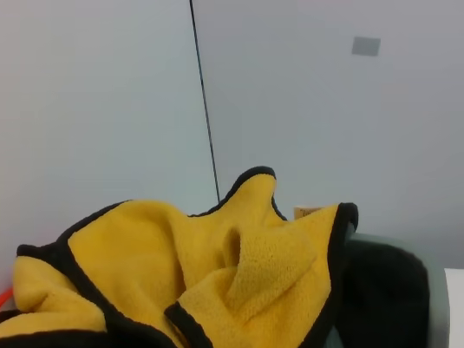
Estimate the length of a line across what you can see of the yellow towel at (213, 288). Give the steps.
True size: about 17.2 cm
Opposite edges: (57, 240), (331, 325)
Size in the image = sqrt((331 - 57)^2 + (325 - 240)^2) = 287 px
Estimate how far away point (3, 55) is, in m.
0.363
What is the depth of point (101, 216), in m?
0.347
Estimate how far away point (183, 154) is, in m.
0.613
